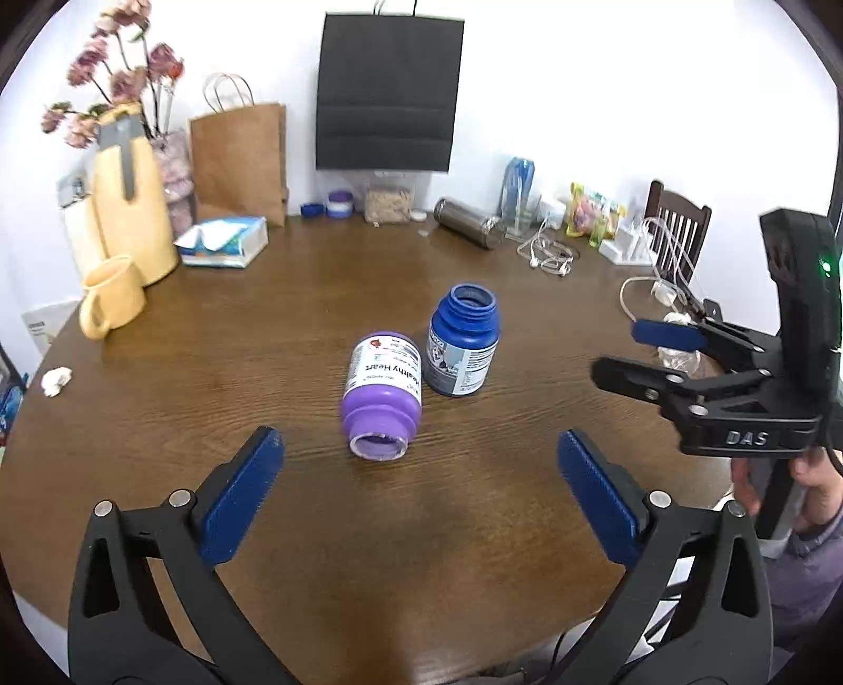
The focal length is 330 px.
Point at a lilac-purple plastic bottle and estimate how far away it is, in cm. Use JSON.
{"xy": [382, 393], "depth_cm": 22.1}
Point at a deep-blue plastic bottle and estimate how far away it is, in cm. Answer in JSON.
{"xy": [462, 343], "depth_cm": 27.9}
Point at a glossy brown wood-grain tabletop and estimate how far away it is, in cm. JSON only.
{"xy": [295, 316], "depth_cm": 39.7}
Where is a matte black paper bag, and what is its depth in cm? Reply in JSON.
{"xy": [388, 95], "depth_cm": 48.4}
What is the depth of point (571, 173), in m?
0.779
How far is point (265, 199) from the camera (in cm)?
59.8
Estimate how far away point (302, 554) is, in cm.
18.7
